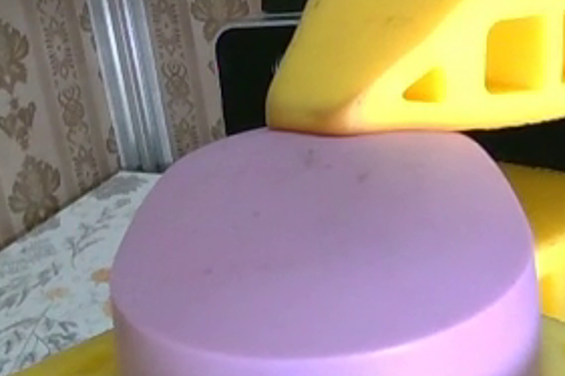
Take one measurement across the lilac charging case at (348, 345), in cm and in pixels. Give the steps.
Real span ≈ 3.6 cm
Endpoints: (117, 345), (537, 345)
Span in the image = 537 - 117 = 420 px
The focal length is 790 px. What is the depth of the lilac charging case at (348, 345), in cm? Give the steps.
Depth = focal length × real span / span in the image = 790 × 3.6 / 420 = 6.8 cm
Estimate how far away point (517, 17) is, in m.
0.101
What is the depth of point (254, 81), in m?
0.199
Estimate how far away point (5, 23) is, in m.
0.714
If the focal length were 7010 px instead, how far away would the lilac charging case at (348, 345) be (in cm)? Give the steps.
Depth = focal length × real span / span in the image = 7010 × 3.6 / 420 = 60.1 cm
